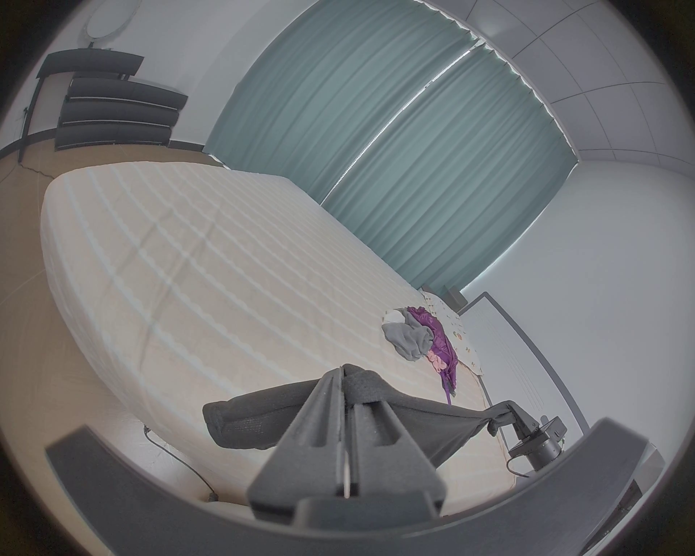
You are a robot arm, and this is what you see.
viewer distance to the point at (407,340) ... 0.645 meters
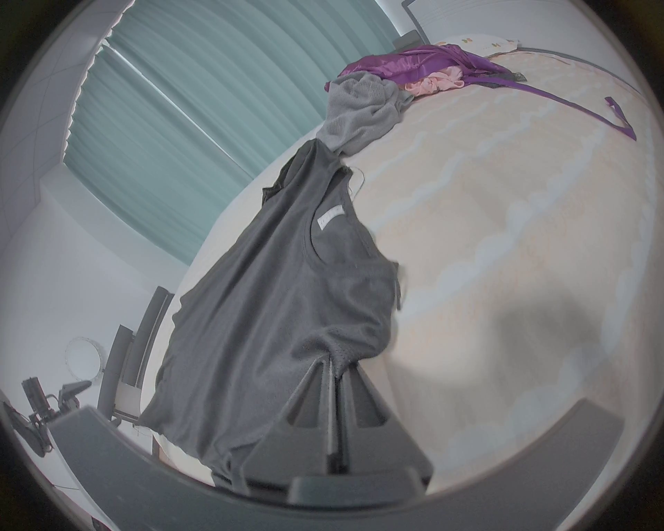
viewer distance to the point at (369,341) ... 0.089 meters
